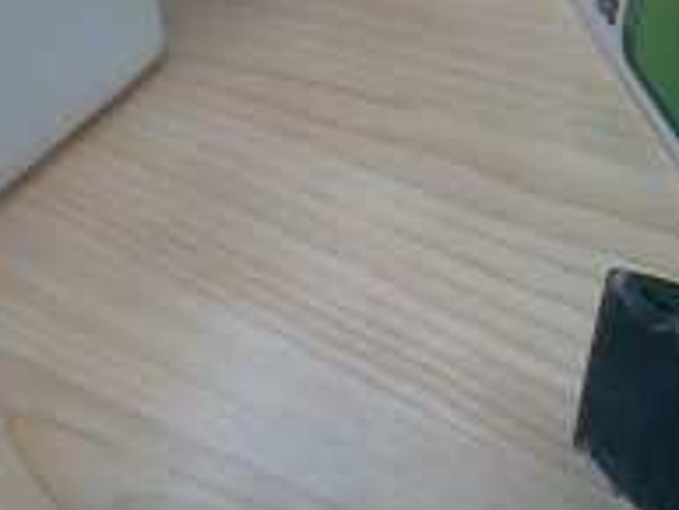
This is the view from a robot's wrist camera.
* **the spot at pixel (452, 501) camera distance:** 0.130 meters
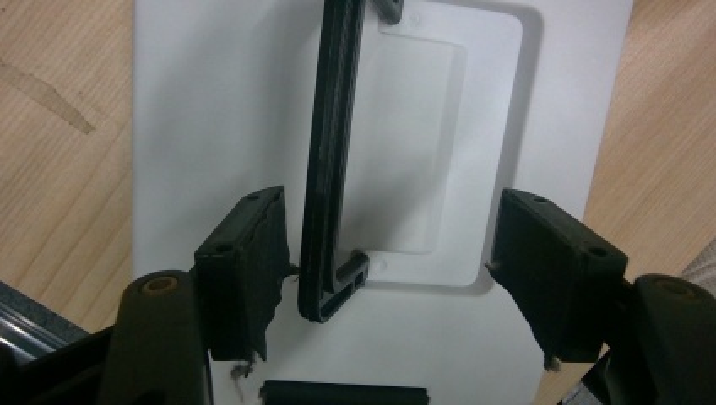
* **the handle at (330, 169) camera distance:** 0.097 meters
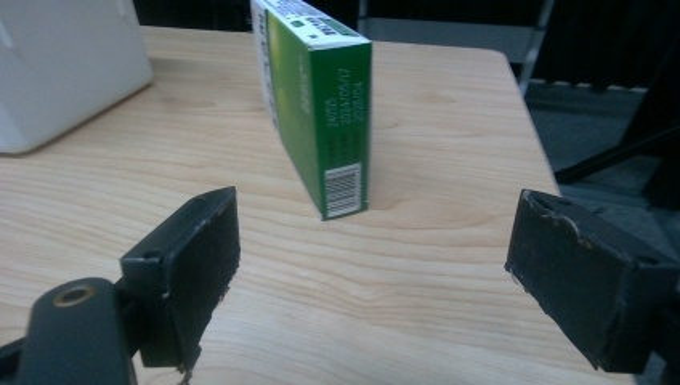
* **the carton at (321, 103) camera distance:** 0.149 meters
